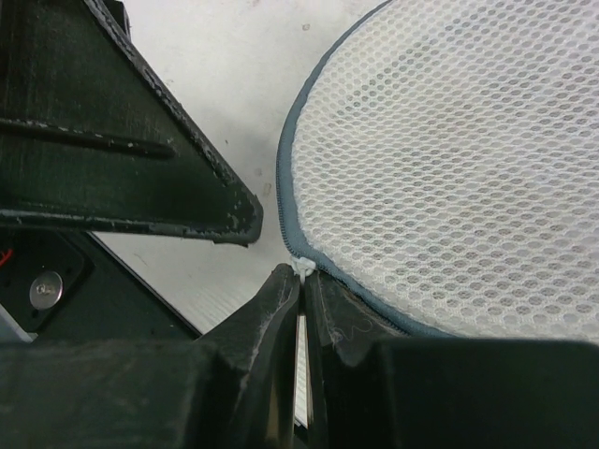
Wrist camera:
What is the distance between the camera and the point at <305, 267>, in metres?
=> ~0.132 m
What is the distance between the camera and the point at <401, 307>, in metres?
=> ~0.123 m
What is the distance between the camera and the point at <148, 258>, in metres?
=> ~0.312 m
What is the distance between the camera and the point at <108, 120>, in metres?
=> ~0.111 m
